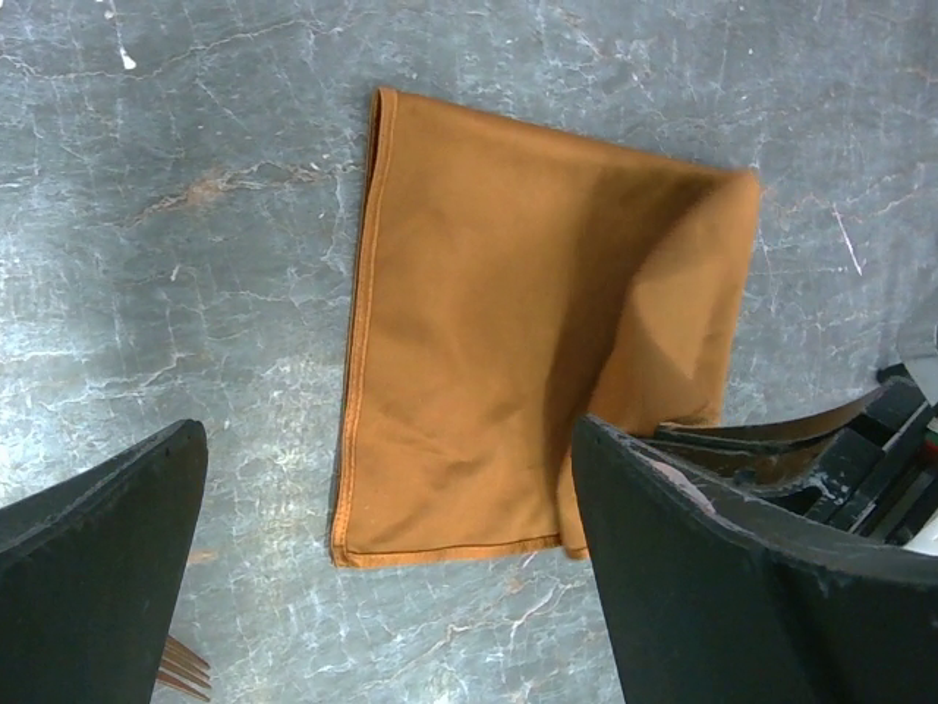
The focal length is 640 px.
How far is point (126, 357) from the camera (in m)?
0.269
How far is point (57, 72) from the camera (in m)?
0.240
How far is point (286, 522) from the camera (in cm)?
31.5
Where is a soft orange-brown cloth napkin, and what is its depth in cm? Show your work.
Location: (554, 250)
Endpoints: (526, 550), (568, 134)
Size in pixels = √((568 - 526)² + (550 - 134)²) = 418 px
True size ≈ 24.1 cm
Distance = focal length · true size / size in pixels = 640 · 24.1 / 418 = 36.9 cm
